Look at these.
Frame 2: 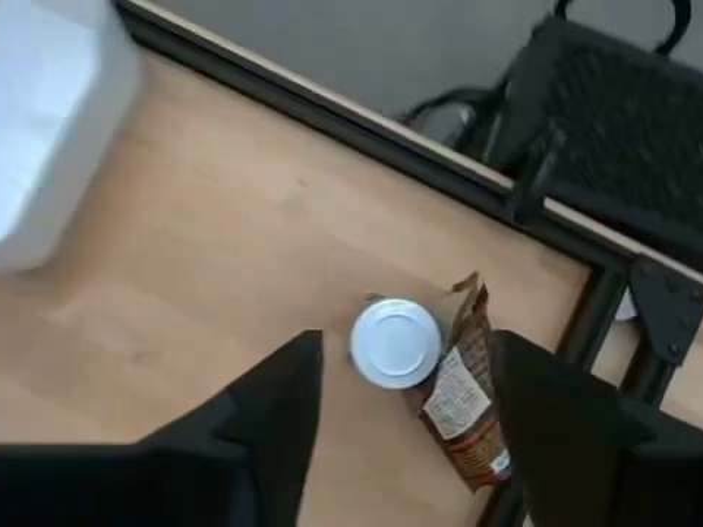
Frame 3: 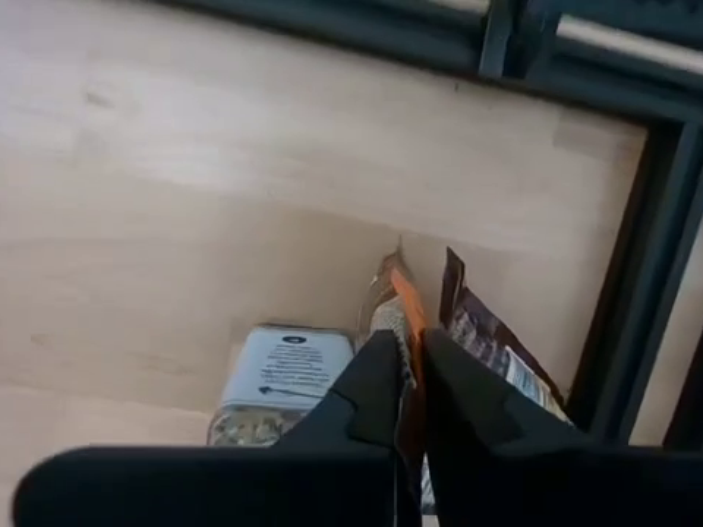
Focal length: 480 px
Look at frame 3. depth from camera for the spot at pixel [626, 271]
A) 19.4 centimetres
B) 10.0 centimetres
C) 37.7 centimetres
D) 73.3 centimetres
A)
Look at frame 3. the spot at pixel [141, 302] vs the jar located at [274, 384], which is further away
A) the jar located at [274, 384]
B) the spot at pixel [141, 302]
B)
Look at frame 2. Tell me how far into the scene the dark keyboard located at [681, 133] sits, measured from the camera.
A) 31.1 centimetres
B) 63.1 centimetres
B)
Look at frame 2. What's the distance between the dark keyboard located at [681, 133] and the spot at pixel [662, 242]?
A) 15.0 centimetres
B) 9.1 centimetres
A)
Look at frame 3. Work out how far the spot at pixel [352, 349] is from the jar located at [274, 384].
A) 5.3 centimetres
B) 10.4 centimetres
A)
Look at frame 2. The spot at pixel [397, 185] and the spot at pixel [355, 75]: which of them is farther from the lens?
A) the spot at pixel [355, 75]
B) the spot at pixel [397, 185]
A)
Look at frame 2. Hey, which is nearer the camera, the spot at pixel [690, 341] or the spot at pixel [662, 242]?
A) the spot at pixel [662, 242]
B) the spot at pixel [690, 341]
B)
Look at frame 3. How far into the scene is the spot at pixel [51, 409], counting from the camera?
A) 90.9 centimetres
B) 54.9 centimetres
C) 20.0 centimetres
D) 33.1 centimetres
C)
